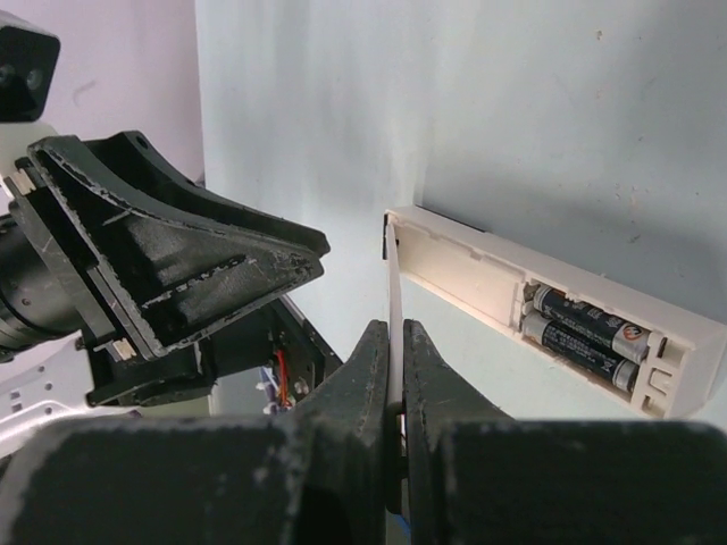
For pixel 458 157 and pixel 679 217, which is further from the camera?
pixel 458 157

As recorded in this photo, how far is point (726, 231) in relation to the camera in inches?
5.15

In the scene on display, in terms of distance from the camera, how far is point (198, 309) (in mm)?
234

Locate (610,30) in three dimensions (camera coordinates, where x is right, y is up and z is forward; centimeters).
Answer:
(7.9, 7.8, 15.0)

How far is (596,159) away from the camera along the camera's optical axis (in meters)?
0.163

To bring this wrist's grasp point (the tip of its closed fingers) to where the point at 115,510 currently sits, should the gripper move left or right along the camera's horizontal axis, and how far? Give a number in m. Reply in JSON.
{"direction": "left", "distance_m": 0.026}

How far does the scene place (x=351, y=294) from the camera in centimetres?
34.1

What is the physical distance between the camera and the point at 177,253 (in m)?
0.225

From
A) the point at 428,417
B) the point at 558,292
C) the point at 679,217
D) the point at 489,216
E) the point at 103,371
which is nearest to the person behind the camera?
the point at 428,417

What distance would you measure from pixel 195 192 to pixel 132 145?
38 mm

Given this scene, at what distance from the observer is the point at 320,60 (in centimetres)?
32.1

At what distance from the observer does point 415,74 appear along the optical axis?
24.0 cm

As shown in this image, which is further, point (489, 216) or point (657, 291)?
point (489, 216)

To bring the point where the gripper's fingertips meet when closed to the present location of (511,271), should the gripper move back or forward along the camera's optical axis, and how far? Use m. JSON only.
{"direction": "forward", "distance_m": 0.028}

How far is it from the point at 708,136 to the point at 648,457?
137 mm

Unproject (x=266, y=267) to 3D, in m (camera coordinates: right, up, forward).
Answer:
(-0.045, 0.002, 0.231)

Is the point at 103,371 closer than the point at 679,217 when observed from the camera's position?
No

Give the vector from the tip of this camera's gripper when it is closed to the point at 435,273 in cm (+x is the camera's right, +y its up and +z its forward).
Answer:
(2.1, 1.8, 6.5)

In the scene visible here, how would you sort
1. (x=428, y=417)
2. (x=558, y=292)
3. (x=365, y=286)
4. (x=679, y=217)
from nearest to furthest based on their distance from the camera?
(x=428, y=417), (x=679, y=217), (x=558, y=292), (x=365, y=286)

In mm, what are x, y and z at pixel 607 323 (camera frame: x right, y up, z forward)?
(76, -16, 146)

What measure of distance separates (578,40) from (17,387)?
45.4 cm

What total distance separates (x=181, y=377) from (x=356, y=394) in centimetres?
34.9

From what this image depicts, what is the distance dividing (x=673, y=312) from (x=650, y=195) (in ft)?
0.123

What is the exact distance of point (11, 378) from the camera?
41.2 centimetres

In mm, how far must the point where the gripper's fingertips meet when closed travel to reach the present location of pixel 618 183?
89

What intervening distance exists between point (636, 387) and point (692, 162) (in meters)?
0.068

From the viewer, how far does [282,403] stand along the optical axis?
493 millimetres
